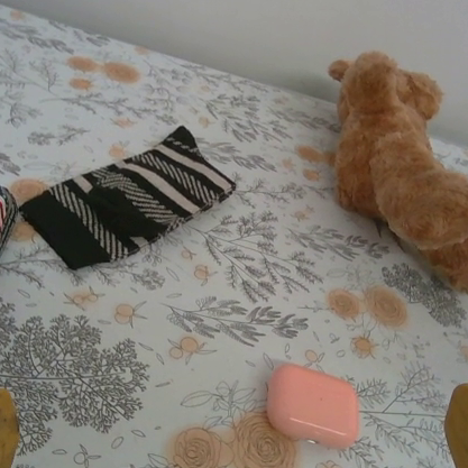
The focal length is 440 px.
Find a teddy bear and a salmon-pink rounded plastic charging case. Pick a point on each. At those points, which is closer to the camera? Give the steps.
Teddy bear: pixel (392, 180), depth ≈ 36.1 cm
Salmon-pink rounded plastic charging case: pixel (312, 406), depth ≈ 26.8 cm
Comparison: 26.8 < 36.1
Closer to the camera: salmon-pink rounded plastic charging case
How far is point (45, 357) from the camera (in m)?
0.257
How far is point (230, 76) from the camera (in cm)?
55.7
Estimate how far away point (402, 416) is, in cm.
30.8
